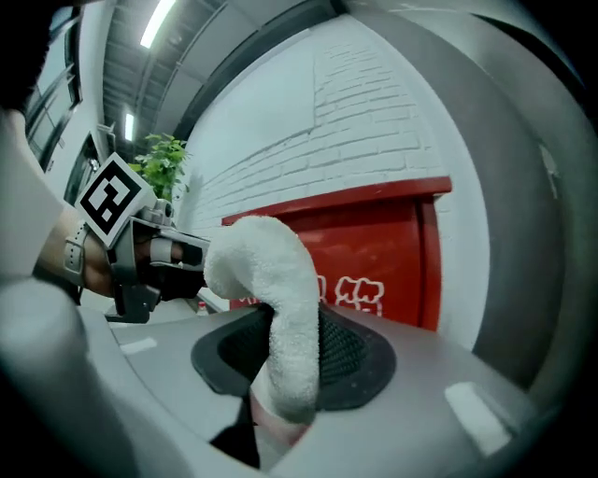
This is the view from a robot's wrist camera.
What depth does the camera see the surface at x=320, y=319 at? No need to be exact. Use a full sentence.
The surface at x=320, y=319 lies at roughly 9 centimeters from the camera.
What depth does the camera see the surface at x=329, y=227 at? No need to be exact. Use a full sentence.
The surface at x=329, y=227 lies at roughly 17 centimeters from the camera.
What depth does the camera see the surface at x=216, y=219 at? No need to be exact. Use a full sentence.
The surface at x=216, y=219 lies at roughly 81 centimeters from the camera.
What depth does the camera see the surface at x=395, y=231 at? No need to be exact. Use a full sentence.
The surface at x=395, y=231 lies at roughly 13 centimeters from the camera.
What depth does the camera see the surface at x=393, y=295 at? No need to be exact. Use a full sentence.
The surface at x=393, y=295 lies at roughly 12 centimeters from the camera.
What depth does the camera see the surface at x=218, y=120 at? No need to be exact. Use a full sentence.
The surface at x=218, y=120 lies at roughly 121 centimeters from the camera.
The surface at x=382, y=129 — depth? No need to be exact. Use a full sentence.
In camera coordinates, the surface at x=382, y=129 has a depth of 35 centimeters.
